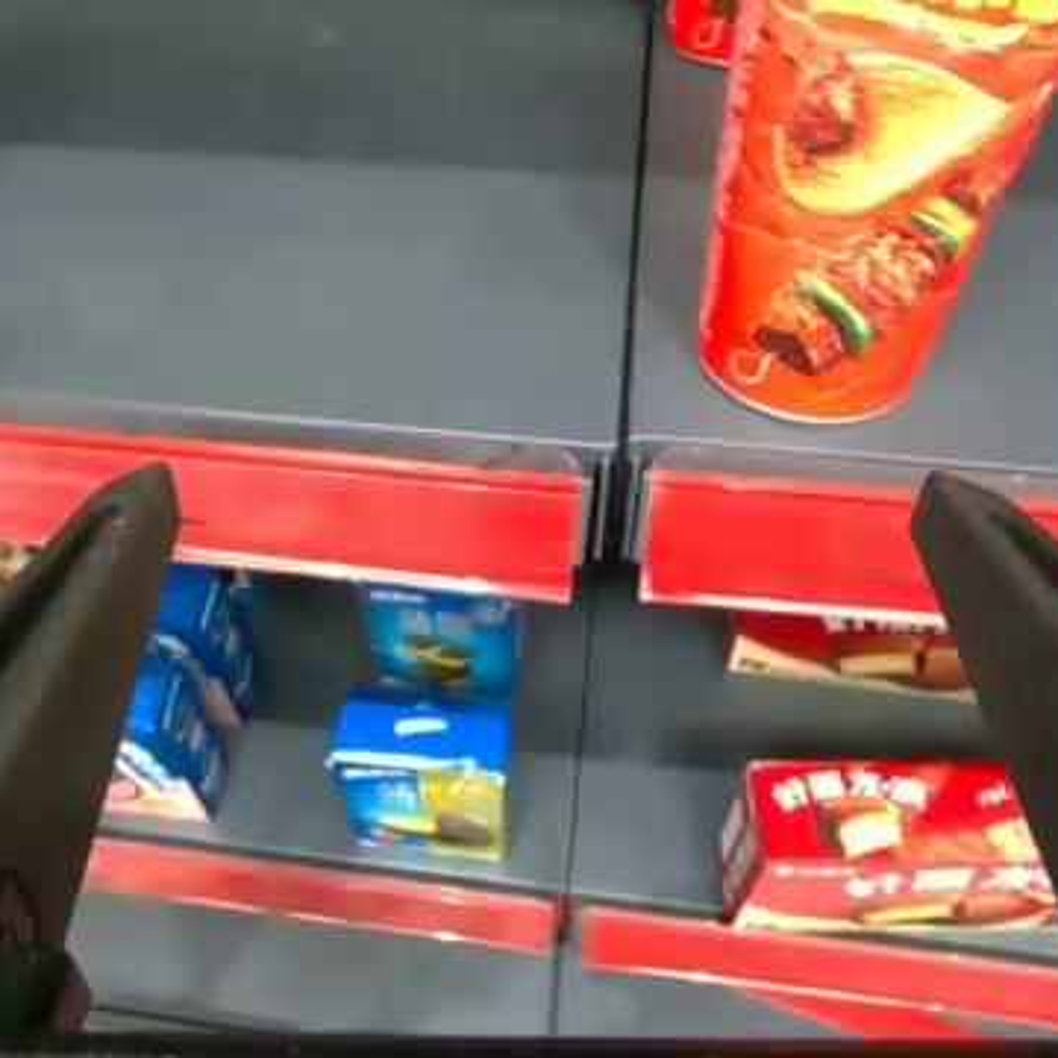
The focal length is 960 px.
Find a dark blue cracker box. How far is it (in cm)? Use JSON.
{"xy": [418, 747], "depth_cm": 48.2}
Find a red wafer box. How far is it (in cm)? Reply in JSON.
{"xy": [871, 841], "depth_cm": 46.0}
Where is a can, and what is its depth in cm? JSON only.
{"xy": [889, 89], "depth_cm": 19.1}
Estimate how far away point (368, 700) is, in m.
0.501
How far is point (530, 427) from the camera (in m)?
0.273
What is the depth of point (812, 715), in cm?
59.8
